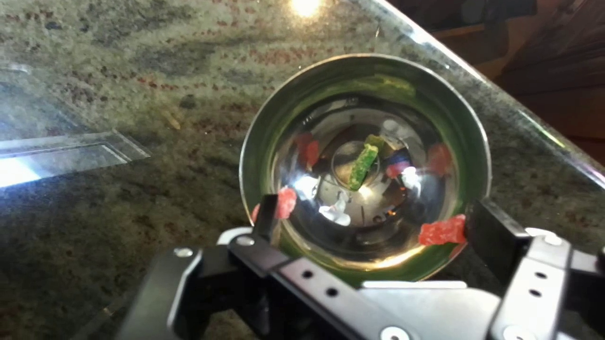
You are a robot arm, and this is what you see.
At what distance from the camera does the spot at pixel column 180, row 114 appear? The depth is 239 millimeters.
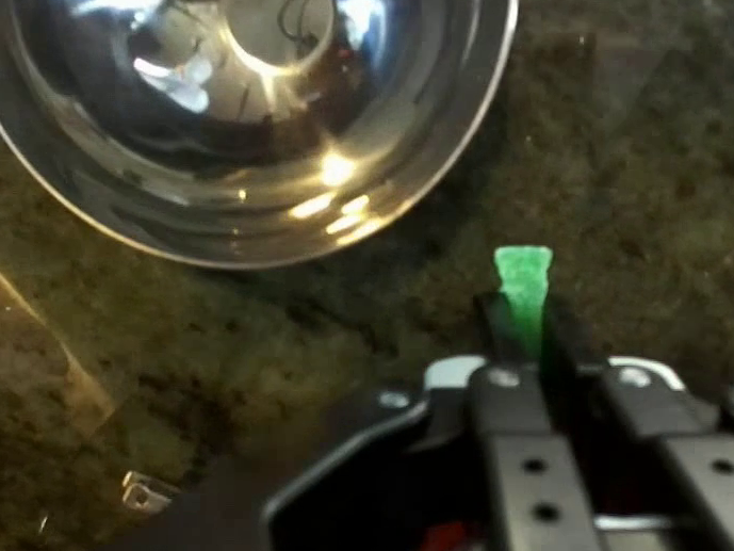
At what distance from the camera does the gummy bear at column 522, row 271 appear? The depth is 158 millimeters.
